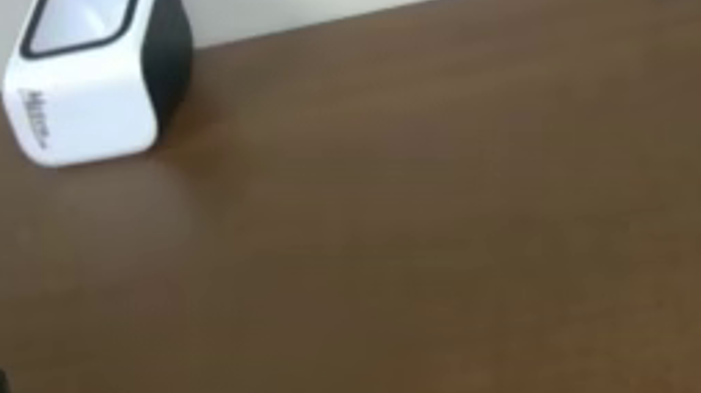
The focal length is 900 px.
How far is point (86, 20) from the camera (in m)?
0.542
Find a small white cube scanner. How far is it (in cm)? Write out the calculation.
Position in the image: (97, 78)
Edge pixels: (7, 77), (190, 40)
Size in pixels = √((190 - 7)² + (77 - 40)²) = 187 px
Actual size ≈ 11.4 cm
Distance from the camera = focal length × actual size / size in pixels = 900 × 11.4 / 187 = 54.9 cm
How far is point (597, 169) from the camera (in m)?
0.414
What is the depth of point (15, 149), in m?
0.579
